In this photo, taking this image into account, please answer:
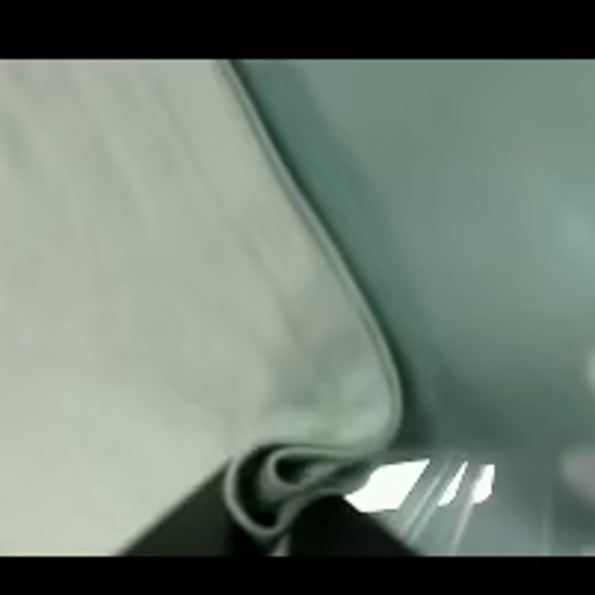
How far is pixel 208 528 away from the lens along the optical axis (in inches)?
5.46

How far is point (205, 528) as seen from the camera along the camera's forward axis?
139mm

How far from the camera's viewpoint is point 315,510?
0.506 feet

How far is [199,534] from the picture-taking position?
136mm
